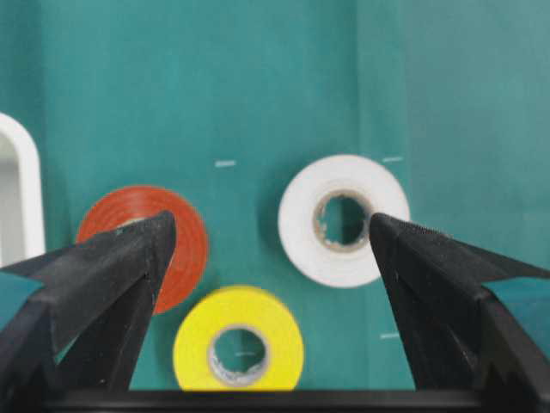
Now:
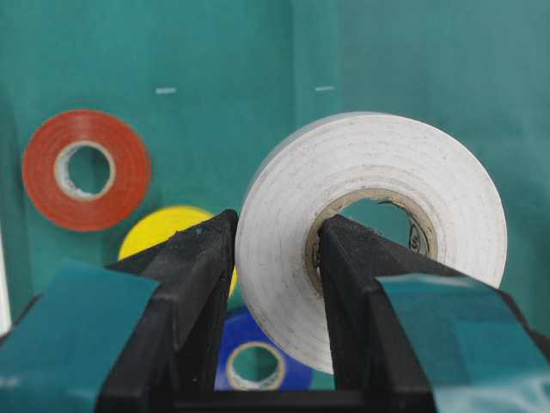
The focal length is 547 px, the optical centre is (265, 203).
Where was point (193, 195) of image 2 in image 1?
[253, 275]
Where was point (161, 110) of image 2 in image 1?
[220, 184]
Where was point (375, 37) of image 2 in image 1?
[445, 105]
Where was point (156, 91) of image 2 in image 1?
[216, 164]
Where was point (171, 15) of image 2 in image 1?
[231, 87]
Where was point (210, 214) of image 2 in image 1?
[272, 295]
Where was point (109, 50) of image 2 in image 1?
[167, 123]
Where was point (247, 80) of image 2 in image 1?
[310, 152]
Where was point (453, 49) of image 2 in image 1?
[529, 116]
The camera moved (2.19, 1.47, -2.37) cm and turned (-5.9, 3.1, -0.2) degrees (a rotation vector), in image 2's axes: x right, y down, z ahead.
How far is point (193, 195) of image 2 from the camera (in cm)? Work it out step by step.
Same point in image 1: (253, 275)
Lens distortion: small
With the camera's turn undone = (253, 275) rotated by (5.9, -3.1, 0.2) degrees = (223, 218)
Parallax in x = 223 − 193 = 30 px
Pixels from centre = 223 − 265 = -42 px
Depth = (focal length × move right − pixels from centre × move ahead) / parallax = (547 × 2.19 − (-42) × (-2.37)) / 30 = (1197.93 − 99.54) / 30 = 1098.39 / 30 = 36.6 cm
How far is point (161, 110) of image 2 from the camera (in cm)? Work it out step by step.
Same point in image 1: (220, 184)
Lens distortion: small
With the camera's turn undone = (220, 184) rotated by (5.9, -3.1, 0.2) degrees = (190, 127)
Parallax in x = 190 − 161 = 29 px
Pixels from centre = 190 − 265 = -75 px
Depth = (focal length × move right − pixels from centre × move ahead) / parallax = (547 × 2.19 − (-75) × (-2.37)) / 29 = (1197.93 − 177.75) / 29 = 1020.18 / 29 = 35.2 cm
